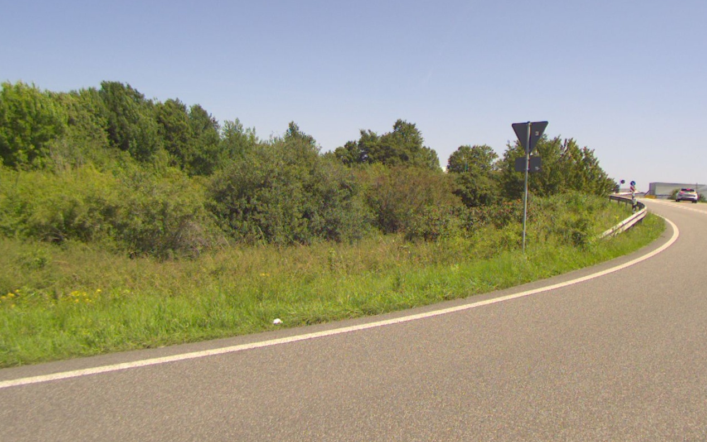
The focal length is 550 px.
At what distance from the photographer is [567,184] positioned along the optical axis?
3703 cm

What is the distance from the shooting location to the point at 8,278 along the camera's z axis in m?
8.22

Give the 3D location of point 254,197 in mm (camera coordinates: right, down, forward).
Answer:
(-3686, -846, 20183)

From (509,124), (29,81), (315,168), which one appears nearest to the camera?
(509,124)

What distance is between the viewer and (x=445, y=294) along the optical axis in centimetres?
837

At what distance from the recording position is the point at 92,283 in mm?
8851

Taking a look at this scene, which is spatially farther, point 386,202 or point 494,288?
point 386,202

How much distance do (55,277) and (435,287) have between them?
6.10 metres

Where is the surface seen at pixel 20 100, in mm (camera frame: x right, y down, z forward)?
(-31215, -10805, 49827)

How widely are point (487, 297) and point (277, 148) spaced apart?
18.1 metres

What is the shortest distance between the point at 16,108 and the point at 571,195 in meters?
49.3

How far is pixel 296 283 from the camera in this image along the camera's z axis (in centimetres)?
955

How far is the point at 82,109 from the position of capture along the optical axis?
243ft

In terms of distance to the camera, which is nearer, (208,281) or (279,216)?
(208,281)

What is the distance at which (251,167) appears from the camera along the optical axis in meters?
20.4

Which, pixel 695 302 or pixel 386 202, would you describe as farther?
pixel 386 202

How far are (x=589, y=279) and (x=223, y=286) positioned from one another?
20.7 feet

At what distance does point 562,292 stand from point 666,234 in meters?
12.5

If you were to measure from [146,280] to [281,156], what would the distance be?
46.8 ft

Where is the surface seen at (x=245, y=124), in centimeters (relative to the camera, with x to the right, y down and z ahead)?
(-1566, -1344, 7802)

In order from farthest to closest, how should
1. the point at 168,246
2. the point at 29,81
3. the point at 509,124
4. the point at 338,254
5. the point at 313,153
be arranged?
the point at 29,81
the point at 313,153
the point at 168,246
the point at 509,124
the point at 338,254

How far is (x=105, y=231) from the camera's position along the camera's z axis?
1945 centimetres

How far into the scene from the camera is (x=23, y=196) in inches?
828
